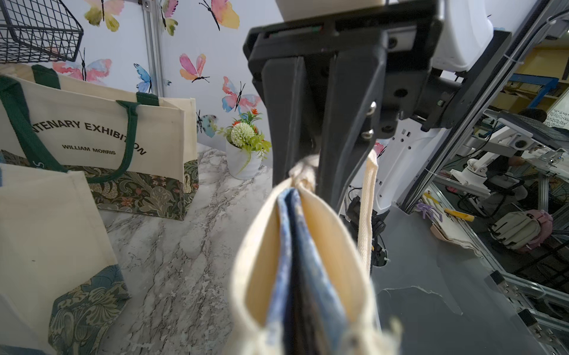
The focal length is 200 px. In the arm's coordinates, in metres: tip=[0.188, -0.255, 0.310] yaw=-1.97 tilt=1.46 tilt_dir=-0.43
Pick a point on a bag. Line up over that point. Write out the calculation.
Bag: at (64, 296)
Spot straight below the gripper: (287, 293)
Offset right in the image ≈ -0.217 m
Offset up in the image ≈ 0.071 m
Image right, in the arm's axes = (cos(yaw), sin(yaw)) = (cos(-1.97), sin(-1.97)) = (-0.389, -0.921)
Image up, in the arm's axes = (-sin(yaw), cos(yaw)) = (0.921, -0.389)
Move = offset right × image right + offset up × image up = -0.217 × (-0.389, -0.921) + 0.071 × (0.921, -0.389) = (0.150, 0.172) m
New position = tip + move = (0.188, -0.255) + (0.150, 0.172) = (0.338, -0.083) m
Distance to move = √(0.150² + 0.172²) = 0.228 m
Already lined up (within 0.02 m)? 0.228 ≥ 0.02, so no
